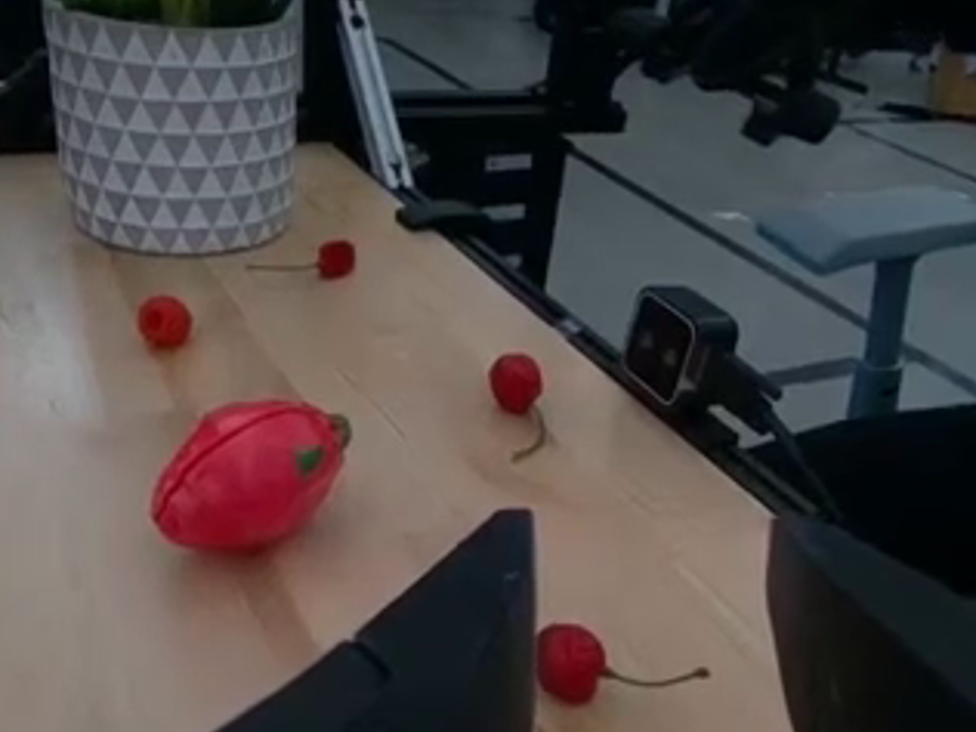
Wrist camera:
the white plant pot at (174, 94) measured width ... 13 centimeters
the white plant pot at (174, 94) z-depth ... 52 centimeters
